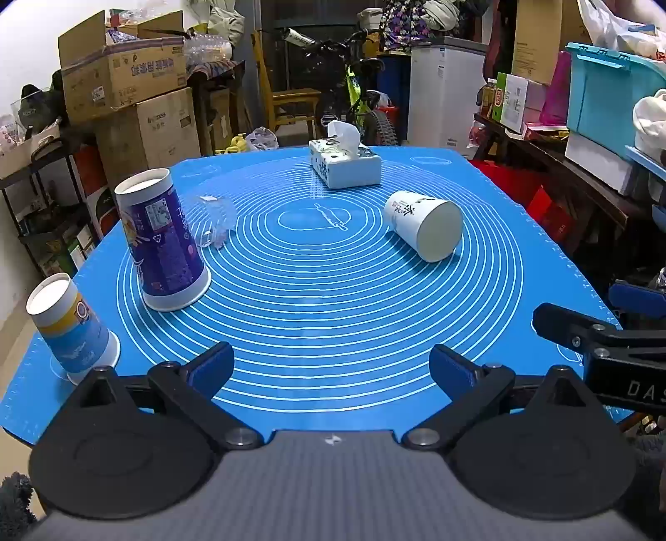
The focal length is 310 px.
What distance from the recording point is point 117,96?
0.649m

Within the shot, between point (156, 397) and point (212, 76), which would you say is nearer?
point (156, 397)

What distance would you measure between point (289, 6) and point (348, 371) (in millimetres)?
3212

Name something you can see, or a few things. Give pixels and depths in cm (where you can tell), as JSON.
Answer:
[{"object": "clear crumpled plastic cup", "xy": [212, 222]}, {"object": "purple cup", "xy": [162, 246], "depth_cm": 23.8}, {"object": "bicycle", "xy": [357, 96], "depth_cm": 115.2}, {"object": "white paper cup", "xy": [424, 224], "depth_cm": 28.9}, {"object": "tissue box", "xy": [345, 160], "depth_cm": 44.3}, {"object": "blue mat", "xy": [333, 291], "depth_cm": 29.0}]

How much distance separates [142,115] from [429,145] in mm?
1396

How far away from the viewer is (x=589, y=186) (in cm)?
53.9

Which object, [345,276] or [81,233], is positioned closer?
[345,276]

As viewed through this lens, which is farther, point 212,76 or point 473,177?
point 212,76

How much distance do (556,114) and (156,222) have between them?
1.067 m

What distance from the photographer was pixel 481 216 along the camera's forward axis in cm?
40.5

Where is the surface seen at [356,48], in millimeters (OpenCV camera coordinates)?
(112, -1124, 1270)

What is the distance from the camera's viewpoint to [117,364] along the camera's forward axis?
0.215 meters

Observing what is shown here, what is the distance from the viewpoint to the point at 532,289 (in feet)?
0.931

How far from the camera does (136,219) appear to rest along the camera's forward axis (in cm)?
21.7

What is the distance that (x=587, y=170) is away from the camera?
601 millimetres

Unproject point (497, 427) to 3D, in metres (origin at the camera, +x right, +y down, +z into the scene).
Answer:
(0.037, 0.035, 0.056)

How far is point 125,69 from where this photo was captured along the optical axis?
0.639m

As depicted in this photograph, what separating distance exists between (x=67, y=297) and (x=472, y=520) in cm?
26.1
